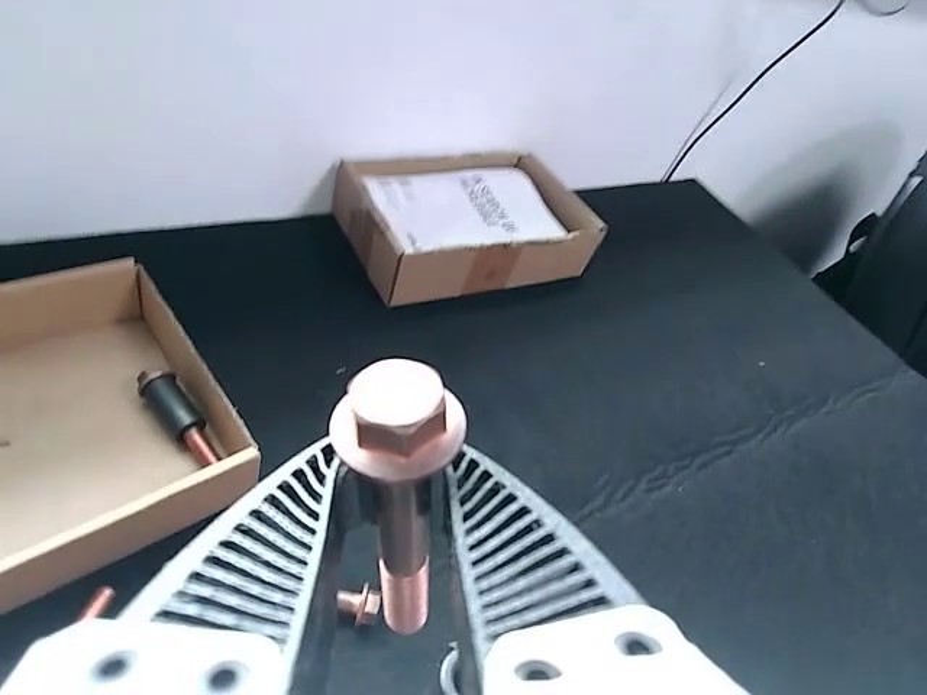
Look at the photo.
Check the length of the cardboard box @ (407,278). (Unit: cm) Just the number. 21
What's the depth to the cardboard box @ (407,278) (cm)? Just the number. 46
